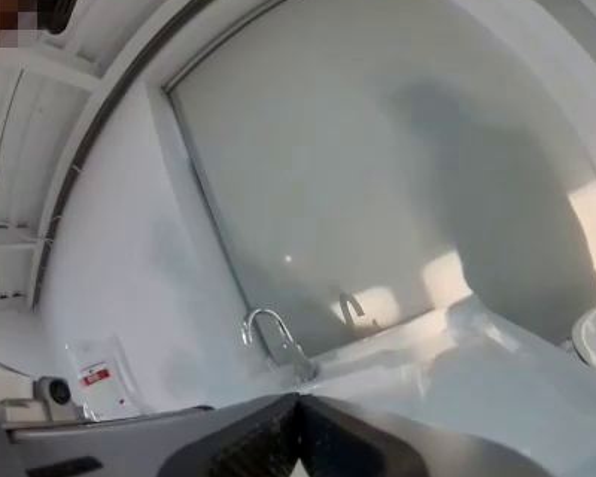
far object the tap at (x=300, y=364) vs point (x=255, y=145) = point (x=255, y=145)
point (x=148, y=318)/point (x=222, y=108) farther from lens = point (x=222, y=108)
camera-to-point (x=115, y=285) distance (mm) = 986
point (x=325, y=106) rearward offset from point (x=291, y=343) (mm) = 272
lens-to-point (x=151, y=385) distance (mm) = 854
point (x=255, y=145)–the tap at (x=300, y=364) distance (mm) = 829
